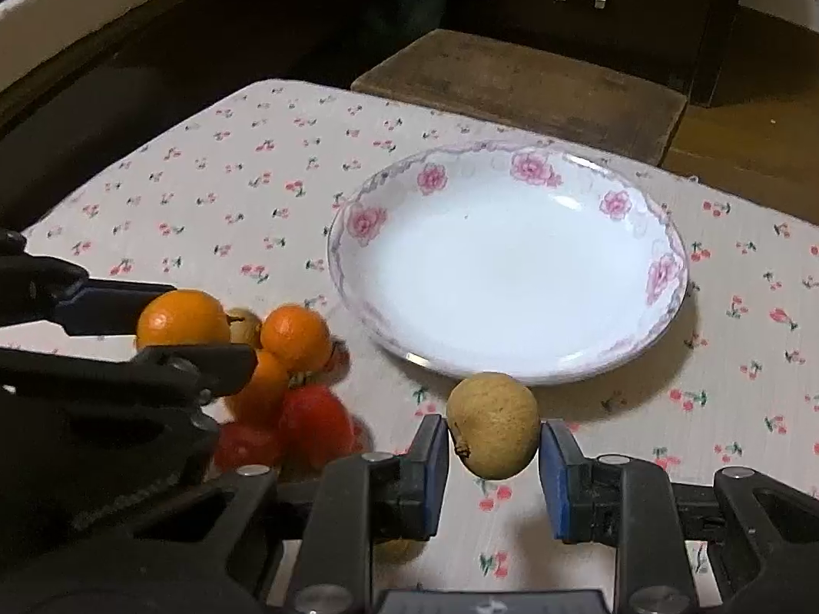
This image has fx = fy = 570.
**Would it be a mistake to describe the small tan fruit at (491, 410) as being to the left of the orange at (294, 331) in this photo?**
yes

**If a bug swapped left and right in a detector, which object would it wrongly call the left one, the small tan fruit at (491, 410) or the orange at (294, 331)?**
the small tan fruit

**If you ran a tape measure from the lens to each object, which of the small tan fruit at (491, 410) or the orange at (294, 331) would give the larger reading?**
the orange

